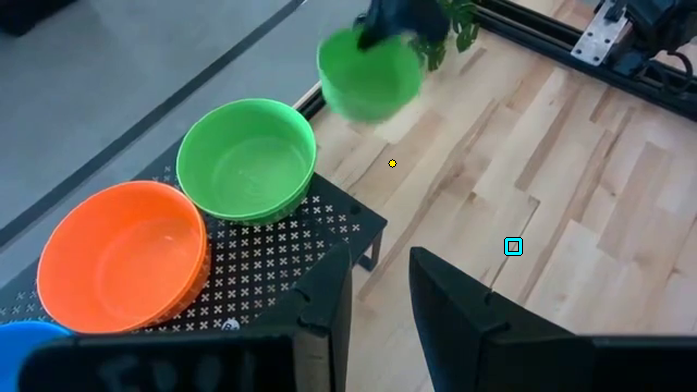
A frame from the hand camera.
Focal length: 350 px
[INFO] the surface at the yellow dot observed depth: 53.4 centimetres
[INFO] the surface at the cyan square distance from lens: 47.2 centimetres
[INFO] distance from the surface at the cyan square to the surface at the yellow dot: 20.4 centimetres
